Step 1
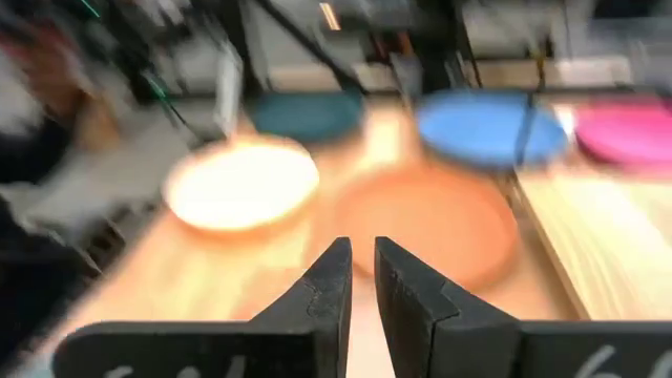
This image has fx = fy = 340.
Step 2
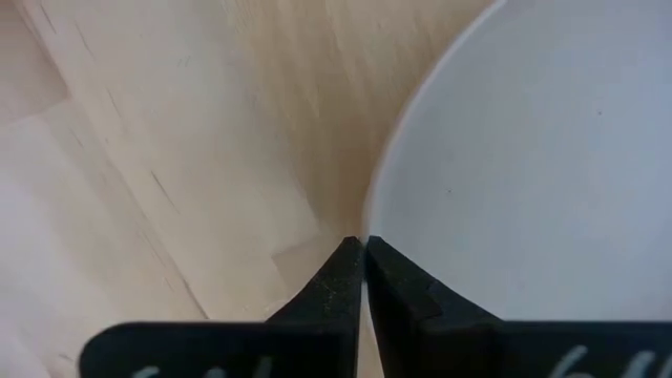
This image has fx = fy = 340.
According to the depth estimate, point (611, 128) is 5.4 inches from the camera.
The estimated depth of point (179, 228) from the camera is 6.5 inches.
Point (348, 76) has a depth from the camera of 5.9 inches.
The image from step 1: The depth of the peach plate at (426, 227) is 14.1 inches.
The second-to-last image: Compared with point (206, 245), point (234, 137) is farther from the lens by 7.6 inches.
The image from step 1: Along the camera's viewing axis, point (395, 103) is 23.9 inches out.
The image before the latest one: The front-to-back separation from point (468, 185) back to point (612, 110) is 3.4 inches.
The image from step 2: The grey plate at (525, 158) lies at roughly 5.4 inches from the camera.
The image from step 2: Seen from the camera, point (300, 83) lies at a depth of 5.9 inches.
